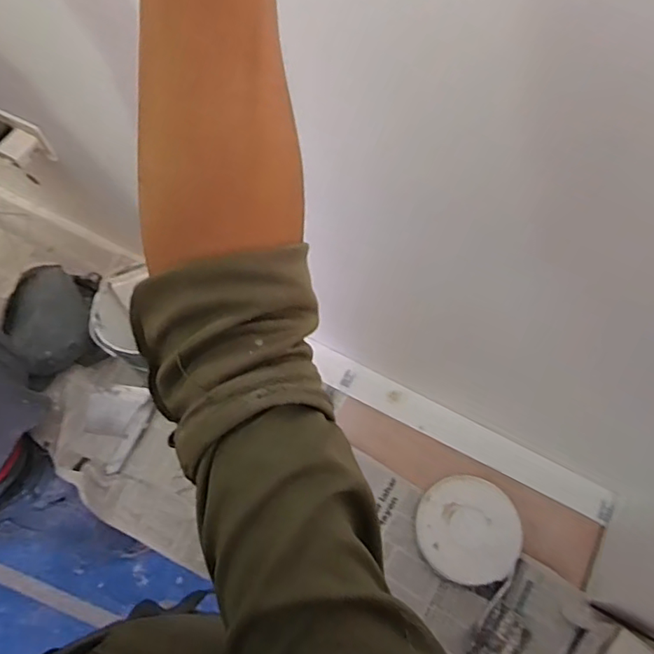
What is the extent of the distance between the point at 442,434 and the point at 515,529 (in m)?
0.217

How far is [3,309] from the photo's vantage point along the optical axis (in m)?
1.067

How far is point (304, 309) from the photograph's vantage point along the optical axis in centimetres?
27.8

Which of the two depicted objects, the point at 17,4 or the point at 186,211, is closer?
the point at 186,211

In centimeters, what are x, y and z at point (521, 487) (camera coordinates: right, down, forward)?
(37.0, 30.6, 102.9)

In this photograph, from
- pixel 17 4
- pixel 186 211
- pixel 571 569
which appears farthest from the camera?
pixel 571 569

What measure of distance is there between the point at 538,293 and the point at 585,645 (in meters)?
0.579

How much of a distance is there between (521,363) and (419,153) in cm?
34.0

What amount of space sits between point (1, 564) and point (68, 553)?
0.209 m

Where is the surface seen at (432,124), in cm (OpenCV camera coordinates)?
(14.4, -27.6, 73.8)

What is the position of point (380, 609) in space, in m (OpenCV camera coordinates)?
(0.023, 0.121, 0.231)

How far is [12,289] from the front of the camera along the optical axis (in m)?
1.070

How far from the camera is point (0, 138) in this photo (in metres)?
0.950

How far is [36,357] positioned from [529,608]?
100.2cm

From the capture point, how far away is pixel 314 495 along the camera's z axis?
0.237 metres

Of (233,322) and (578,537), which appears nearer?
(233,322)

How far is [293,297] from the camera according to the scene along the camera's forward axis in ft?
0.889

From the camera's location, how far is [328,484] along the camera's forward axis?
243 millimetres

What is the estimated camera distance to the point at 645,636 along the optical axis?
0.954 metres

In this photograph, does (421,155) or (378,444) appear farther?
(378,444)

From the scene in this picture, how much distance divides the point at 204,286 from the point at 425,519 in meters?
0.827

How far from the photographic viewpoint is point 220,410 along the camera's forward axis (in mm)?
250

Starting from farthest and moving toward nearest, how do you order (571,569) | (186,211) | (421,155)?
(571,569)
(421,155)
(186,211)
